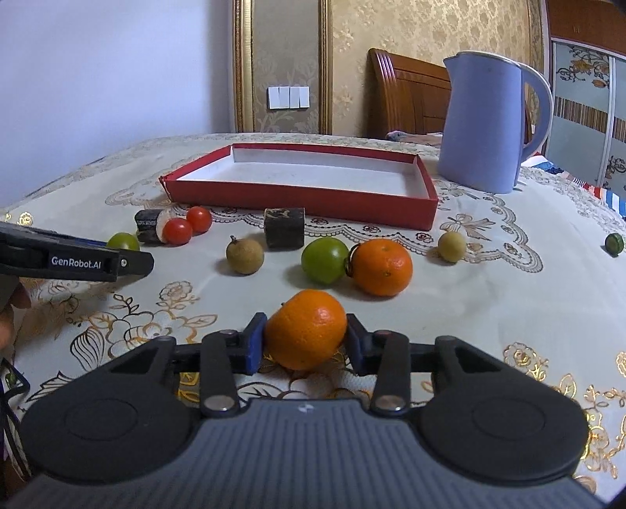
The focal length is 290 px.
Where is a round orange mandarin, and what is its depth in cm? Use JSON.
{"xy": [306, 328], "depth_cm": 11.5}
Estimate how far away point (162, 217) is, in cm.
25.7
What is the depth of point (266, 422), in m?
0.051
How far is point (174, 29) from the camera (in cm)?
80.3
